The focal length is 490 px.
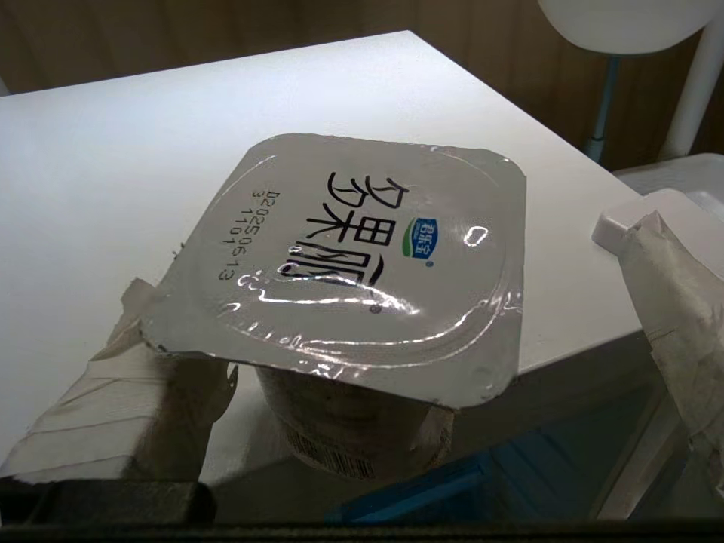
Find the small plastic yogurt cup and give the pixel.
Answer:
[358,433]

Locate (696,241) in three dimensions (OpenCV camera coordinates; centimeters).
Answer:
(11.3, -1.0, 15.8)

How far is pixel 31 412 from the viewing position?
0.488ft

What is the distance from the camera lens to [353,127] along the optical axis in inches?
10.80

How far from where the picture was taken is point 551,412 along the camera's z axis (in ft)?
0.513

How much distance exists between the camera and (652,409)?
17.5 cm

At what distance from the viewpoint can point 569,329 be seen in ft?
0.478

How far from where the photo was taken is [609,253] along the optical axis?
172 mm

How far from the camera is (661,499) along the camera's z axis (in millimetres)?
177

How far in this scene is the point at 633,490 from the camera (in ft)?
0.636

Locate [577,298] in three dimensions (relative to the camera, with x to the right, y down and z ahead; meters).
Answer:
(0.070, 0.009, 0.155)
